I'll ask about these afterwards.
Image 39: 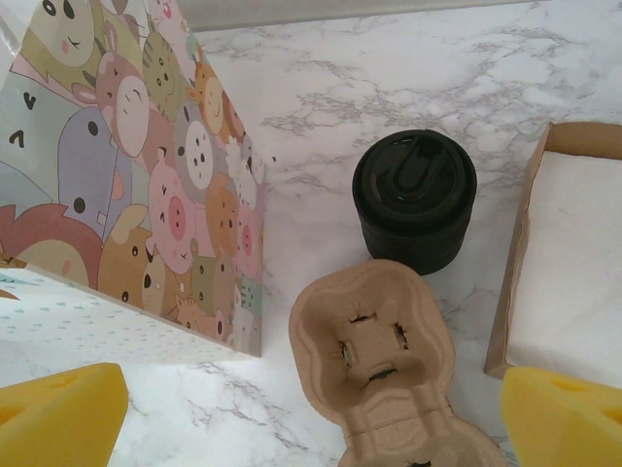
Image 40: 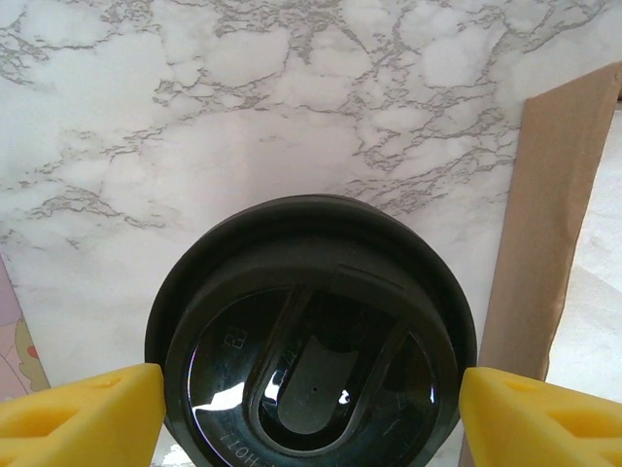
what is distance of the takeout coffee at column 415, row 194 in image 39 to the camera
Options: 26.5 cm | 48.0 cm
26.5 cm
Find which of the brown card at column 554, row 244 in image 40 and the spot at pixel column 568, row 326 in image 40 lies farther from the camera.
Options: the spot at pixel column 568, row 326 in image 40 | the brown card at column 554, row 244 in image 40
the spot at pixel column 568, row 326 in image 40
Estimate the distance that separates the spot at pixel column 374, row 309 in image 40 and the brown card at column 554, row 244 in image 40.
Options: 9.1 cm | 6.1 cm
9.1 cm
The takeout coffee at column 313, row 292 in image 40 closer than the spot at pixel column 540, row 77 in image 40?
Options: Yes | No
Yes
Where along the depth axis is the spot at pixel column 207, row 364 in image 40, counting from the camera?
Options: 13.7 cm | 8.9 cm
8.9 cm
